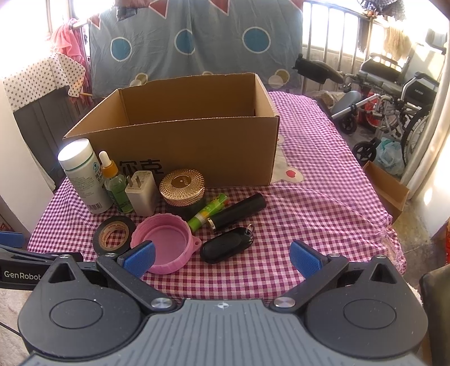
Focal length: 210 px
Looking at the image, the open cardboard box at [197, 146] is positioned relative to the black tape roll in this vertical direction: up.
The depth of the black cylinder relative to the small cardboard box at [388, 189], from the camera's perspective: closer.
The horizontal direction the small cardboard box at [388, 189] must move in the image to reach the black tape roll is left.
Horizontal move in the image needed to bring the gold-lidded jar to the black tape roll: left.
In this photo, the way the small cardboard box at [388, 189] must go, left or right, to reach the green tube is left.
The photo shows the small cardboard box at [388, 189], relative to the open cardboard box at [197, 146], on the right.
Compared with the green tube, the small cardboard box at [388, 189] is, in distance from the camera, farther.
